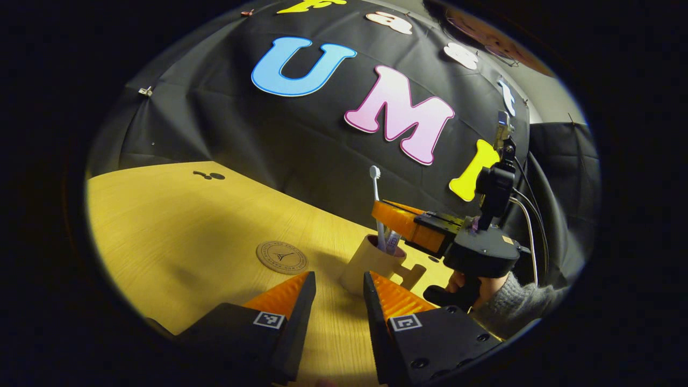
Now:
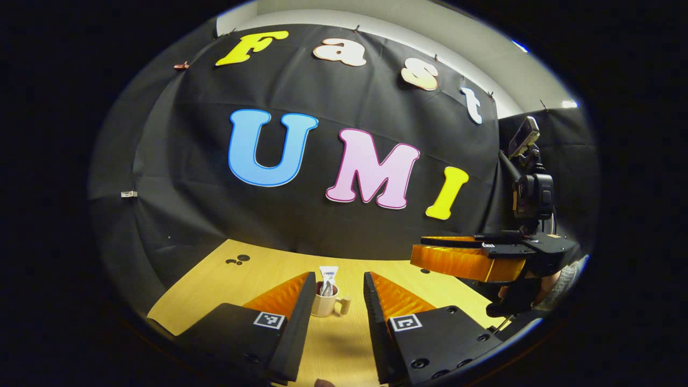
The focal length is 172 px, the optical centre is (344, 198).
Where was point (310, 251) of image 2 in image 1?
[301, 194]
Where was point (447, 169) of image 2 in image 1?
[480, 141]
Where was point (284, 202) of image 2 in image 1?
[292, 121]
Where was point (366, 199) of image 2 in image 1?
[390, 136]
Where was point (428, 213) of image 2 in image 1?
[451, 185]
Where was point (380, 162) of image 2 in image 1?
[413, 105]
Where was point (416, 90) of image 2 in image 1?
[456, 64]
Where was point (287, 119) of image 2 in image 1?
[327, 47]
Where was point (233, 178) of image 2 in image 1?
[249, 86]
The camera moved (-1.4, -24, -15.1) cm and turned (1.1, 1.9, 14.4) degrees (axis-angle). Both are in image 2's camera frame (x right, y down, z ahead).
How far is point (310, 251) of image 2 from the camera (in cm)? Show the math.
Same point in image 1: (301, 194)
Lens distortion: too large to triangulate
Estimated depth: about 74.4 cm
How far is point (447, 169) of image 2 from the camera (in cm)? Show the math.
Same point in image 1: (480, 141)
Lens distortion: too large to triangulate
Estimated depth: about 70.2 cm
